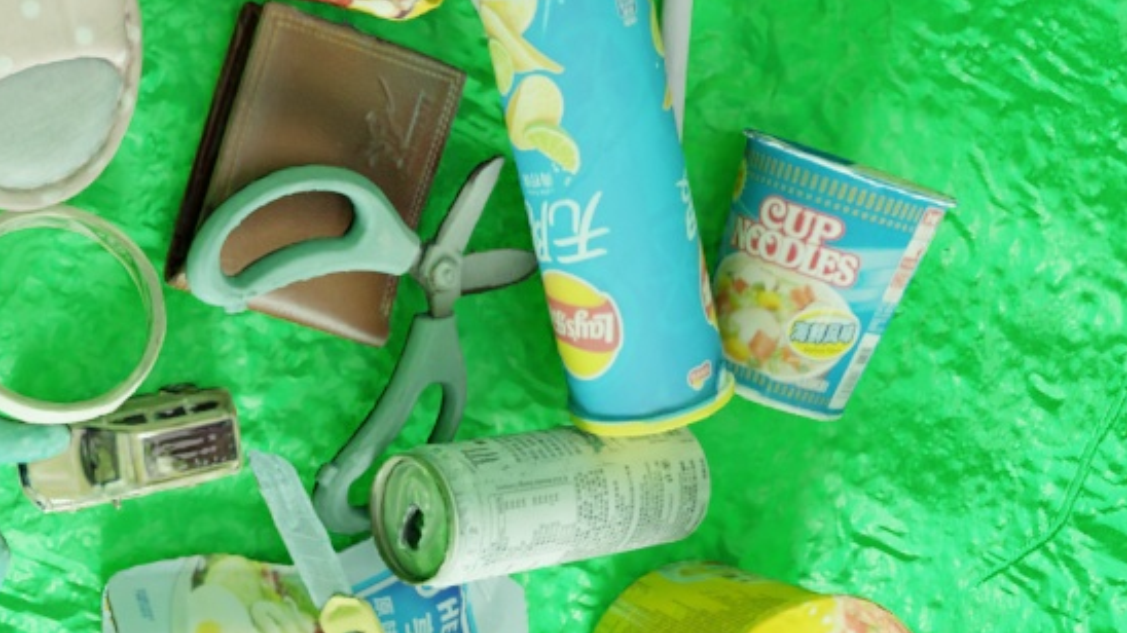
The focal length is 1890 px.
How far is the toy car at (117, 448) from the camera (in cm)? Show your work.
Edge pixels: (19, 477), (239, 422)
True size across the line of sight: about 9.1 cm
Apparent size = sqrt((239 - 19)^2 + (477 - 422)^2) = 227 px
Depth = focal length * true size / apparent size = 1890 * 9.1 / 227 = 75.8 cm
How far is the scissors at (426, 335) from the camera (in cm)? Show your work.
Edge pixels: (335, 167), (338, 533)
True size across the line of sight: about 14.9 cm
Apparent size = sqrt((338 - 335)^2 + (533 - 167)^2) = 366 px
Depth = focal length * true size / apparent size = 1890 * 14.9 / 366 = 76.9 cm
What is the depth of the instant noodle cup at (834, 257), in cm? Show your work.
Edge pixels: (851, 163), (766, 406)
True size across the line of sight: about 11.3 cm
Apparent size = sqrt((851 - 766)^2 + (406 - 163)^2) = 257 px
Depth = focal length * true size / apparent size = 1890 * 11.3 / 257 = 83.1 cm
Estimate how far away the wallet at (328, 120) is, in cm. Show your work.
Edge pixels: (356, 30), (269, 316)
True size across the line of sight: about 12.1 cm
Apparent size = sqrt((356 - 269)^2 + (316 - 30)^2) = 299 px
Depth = focal length * true size / apparent size = 1890 * 12.1 / 299 = 76.5 cm
